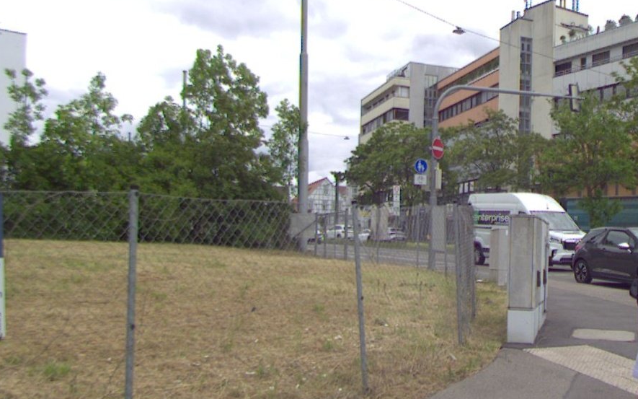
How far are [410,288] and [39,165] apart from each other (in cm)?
1557

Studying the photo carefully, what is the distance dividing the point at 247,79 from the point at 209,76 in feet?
4.41

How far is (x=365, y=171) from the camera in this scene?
263 ft

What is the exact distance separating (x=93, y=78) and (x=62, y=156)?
3.65 m

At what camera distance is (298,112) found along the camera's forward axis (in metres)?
27.4

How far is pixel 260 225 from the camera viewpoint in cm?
2608

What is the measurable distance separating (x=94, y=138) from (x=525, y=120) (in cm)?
6077

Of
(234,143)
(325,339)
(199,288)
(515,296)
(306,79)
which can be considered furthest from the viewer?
(306,79)

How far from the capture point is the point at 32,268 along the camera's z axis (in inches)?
387

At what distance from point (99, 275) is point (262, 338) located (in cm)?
356

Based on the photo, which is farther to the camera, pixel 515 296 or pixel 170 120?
pixel 170 120

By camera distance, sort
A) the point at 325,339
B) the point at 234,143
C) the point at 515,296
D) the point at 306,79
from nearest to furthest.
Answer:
the point at 325,339 → the point at 515,296 → the point at 234,143 → the point at 306,79

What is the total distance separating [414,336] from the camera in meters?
7.48

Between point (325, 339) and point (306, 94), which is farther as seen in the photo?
point (306, 94)

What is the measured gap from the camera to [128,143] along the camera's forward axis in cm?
2622

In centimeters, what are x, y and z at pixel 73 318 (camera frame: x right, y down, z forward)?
(-234, 112, 739)

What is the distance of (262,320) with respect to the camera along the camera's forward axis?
26.5 feet

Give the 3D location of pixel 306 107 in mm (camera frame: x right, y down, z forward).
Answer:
(-396, -3295, 27475)

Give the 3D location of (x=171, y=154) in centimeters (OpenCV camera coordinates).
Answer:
(-471, -140, 2465)

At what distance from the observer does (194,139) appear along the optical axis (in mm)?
26716

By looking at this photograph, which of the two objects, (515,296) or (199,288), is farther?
(199,288)

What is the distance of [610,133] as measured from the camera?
3088 centimetres

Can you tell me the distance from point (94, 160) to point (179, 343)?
727 inches
